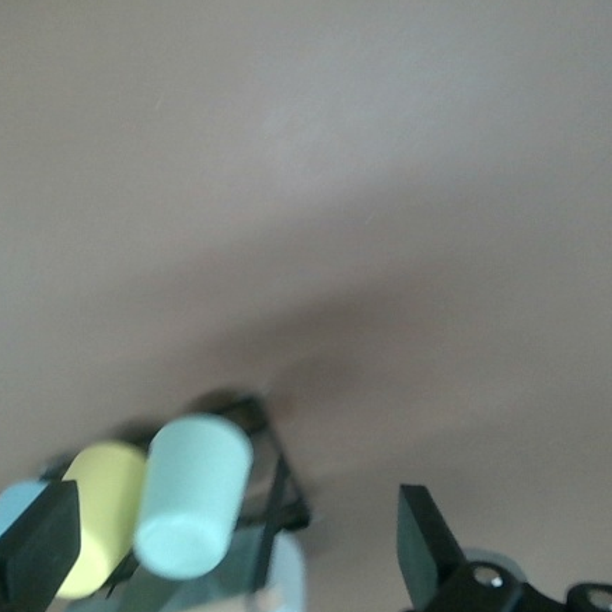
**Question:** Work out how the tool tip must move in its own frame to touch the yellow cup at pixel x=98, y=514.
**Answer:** In gripper coordinates, the offset from the fingertips to the yellow cup at pixel x=98, y=514 is 11cm left, 10cm down and 18cm forward.

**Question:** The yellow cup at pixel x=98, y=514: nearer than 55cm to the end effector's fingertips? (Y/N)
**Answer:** Y

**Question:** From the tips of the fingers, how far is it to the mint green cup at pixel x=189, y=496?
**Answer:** About 19cm from the mint green cup at pixel x=189, y=496.

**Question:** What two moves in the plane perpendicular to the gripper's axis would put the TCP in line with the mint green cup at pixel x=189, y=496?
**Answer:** To center the mint green cup at pixel x=189, y=496 on the tool axis, the gripper moves 4cm left and 8cm down.

